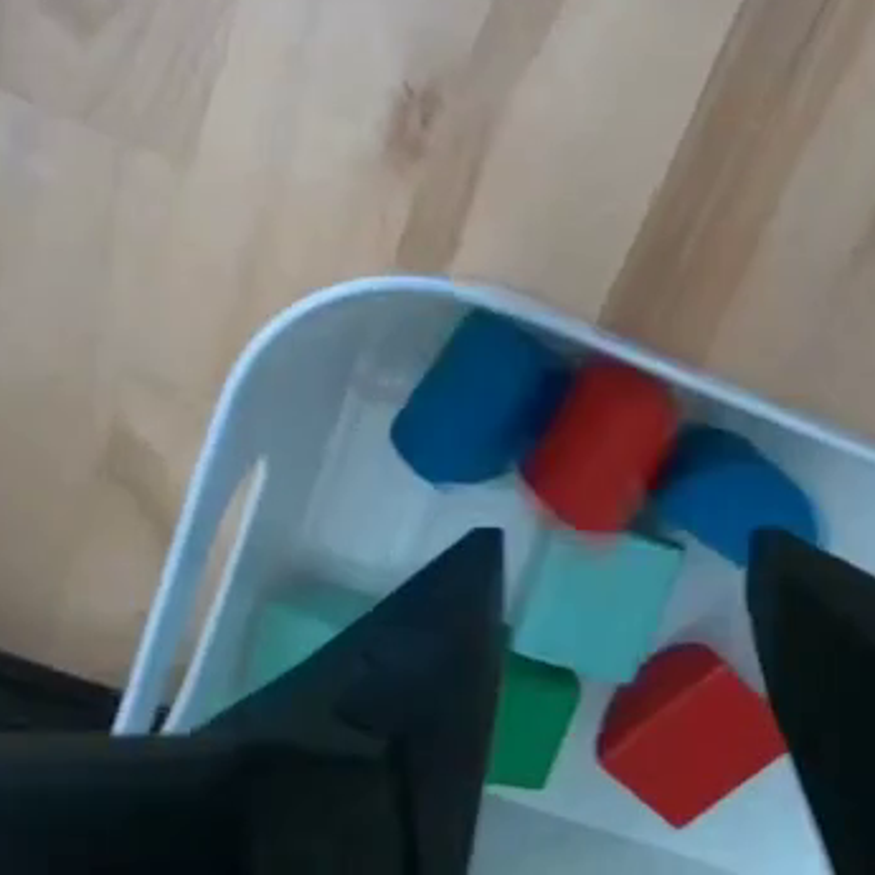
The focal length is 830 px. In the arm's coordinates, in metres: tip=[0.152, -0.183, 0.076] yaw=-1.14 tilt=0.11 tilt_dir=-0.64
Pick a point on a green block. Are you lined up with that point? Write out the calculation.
Green block: pixel (538, 701)
Spot straight below the gripper: (569, 447)
Offset right in the picture ≈ -0.005 m
Offset up in the picture ≈ -0.066 m
Picture right, in the arm's axes = (cos(yaw), sin(yaw)) = (cos(-1.14), sin(-1.14)) = (0.418, -0.909)
Picture up, in the arm's axes = (-sin(yaw), cos(yaw)) = (0.909, 0.418)
Move = offset right · picture right + offset up · picture up = -0.005 · (0.418, -0.909) + (-0.066) · (0.909, 0.418) = (-0.062, -0.023) m
Goal = tip + move = (0.152, -0.183) + (-0.062, -0.023) = (0.090, -0.206) m
Length of the move = √((-0.062)² + (-0.023)²) = 0.066 m
Lined up (within 0.02 m)? 0.066 ≥ 0.02, so no
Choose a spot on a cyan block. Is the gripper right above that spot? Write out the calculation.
Cyan block: pixel (604, 579)
Spot straight below the gripper: (569, 447)
Offset right in the picture ≈ 0.010 m
Offset up in the picture ≈ -0.035 m
Picture right, in the arm's axes = (cos(yaw), sin(yaw)) = (cos(-1.14), sin(-1.14)) = (0.418, -0.909)
Picture up, in the arm's axes = (-sin(yaw), cos(yaw)) = (0.909, 0.418)
Move = offset right · picture right + offset up · picture up = 0.010 · (0.418, -0.909) + (-0.035) · (0.909, 0.418) = (-0.028, -0.024) m
Goal = tip + move = (0.152, -0.183) + (-0.028, -0.024) = (0.124, -0.207) m
Length of the move = √((-0.028)² + (-0.024)²) = 0.037 m
Lined up (within 0.02 m)? 0.037 ≥ 0.02, so no
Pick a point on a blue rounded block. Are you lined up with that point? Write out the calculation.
Blue rounded block: pixel (475, 414)
Spot straight below the gripper: (569, 447)
Offset right in the picture ≈ -0.017 m
Offset up in the picture ≈ 0.004 m
Picture right, in the arm's axes = (cos(yaw), sin(yaw)) = (cos(-1.14), sin(-1.14)) = (0.418, -0.909)
Picture up, in the arm's axes = (-sin(yaw), cos(yaw)) = (0.909, 0.418)
Move = offset right · picture right + offset up · picture up = -0.017 · (0.418, -0.909) + 0.004 · (0.909, 0.418) = (-0.003, 0.017) m
Goal = tip + move = (0.152, -0.183) + (-0.003, 0.017) = (0.149, -0.166) m
Length of the move = √((-0.003)² + 0.017²) = 0.017 m
Lined up (within 0.02 m)? 0.017 < 0.02, so yes
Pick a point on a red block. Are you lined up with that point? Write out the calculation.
Red block: pixel (691, 739)
Spot straight below the gripper: (569, 447)
Offset right in the picture ≈ 0.030 m
Offset up in the picture ≈ -0.074 m
Picture right, in the arm's axes = (cos(yaw), sin(yaw)) = (cos(-1.14), sin(-1.14)) = (0.418, -0.909)
Picture up, in the arm's axes = (-sin(yaw), cos(yaw)) = (0.909, 0.418)
Move = offset right · picture right + offset up · picture up = 0.030 · (0.418, -0.909) + (-0.074) · (0.909, 0.418) = (-0.055, -0.058) m
Goal = tip + move = (0.152, -0.183) + (-0.055, -0.058) = (0.097, -0.241) m
Length of the move = √((-0.055)² + (-0.058)²) = 0.080 m
Lined up (within 0.02 m)? 0.080 ≥ 0.02, so no
